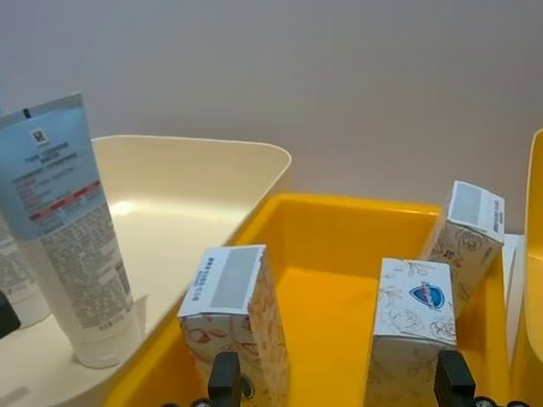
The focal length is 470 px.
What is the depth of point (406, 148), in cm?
45.6
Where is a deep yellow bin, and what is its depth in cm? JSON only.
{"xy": [328, 243], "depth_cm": 39.8}
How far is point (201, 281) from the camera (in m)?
0.242
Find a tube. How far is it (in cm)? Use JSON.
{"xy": [33, 153], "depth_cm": 25.8}
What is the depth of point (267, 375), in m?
0.246
